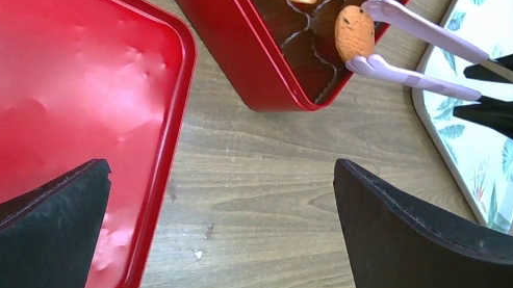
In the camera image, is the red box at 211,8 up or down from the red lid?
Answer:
Up
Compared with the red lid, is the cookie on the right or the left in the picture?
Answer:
Right
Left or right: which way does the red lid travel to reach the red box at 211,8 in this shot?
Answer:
Right
